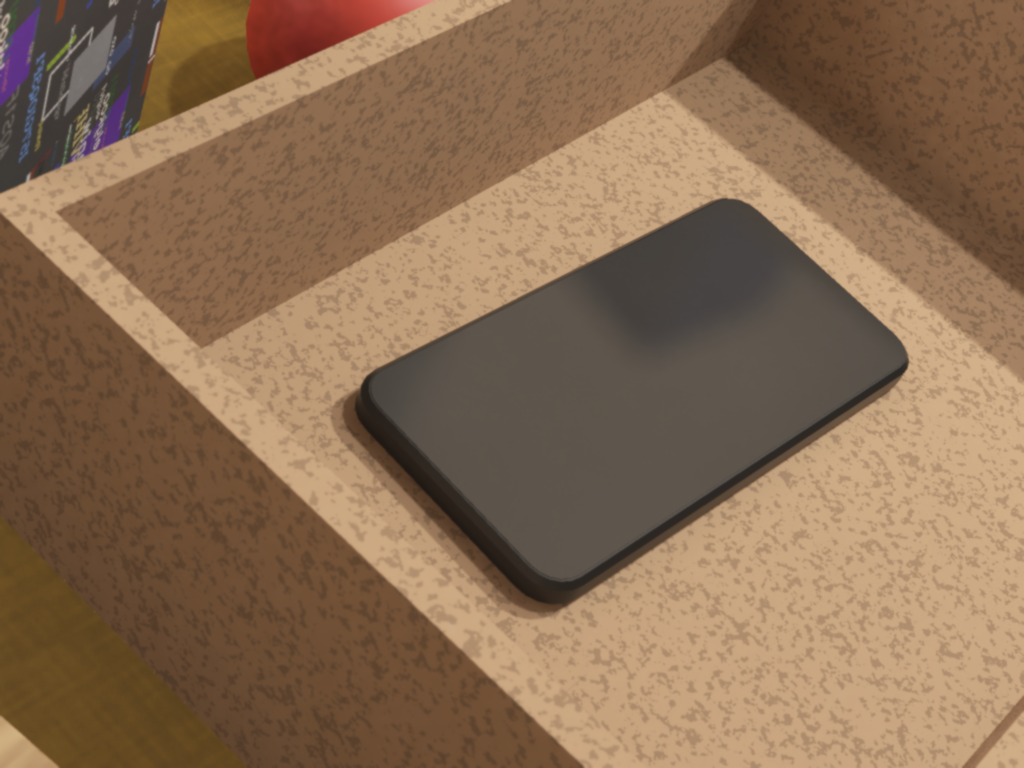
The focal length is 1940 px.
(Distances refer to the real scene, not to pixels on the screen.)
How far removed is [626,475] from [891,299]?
0.123 metres

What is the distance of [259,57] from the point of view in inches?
18.74

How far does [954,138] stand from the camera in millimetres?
557

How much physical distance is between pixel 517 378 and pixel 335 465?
0.050m

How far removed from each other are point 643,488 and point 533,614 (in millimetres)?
43

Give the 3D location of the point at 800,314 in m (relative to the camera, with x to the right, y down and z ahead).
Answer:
(0.074, -0.018, 0.498)

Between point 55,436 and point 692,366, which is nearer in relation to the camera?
point 55,436

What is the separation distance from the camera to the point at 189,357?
1.108 feet

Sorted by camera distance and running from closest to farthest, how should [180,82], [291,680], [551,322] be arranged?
[291,680] < [551,322] < [180,82]

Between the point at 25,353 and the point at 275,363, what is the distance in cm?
8.8

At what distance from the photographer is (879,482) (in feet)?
1.569

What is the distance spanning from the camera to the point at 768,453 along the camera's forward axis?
0.461 metres

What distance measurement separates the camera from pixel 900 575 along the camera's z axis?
0.459 meters

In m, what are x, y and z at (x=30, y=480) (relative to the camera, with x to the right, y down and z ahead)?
(-0.094, 0.019, 0.381)

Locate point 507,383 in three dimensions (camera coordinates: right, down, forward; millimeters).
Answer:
(-1, 0, 449)

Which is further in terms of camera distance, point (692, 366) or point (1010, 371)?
point (1010, 371)

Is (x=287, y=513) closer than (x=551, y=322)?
Yes

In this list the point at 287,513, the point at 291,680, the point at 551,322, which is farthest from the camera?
the point at 551,322

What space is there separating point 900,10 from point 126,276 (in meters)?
0.262

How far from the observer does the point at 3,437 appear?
1.248 feet

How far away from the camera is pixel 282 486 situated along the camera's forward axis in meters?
0.327

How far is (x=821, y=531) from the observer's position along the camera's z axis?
461mm

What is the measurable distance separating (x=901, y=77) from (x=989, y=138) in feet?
0.103
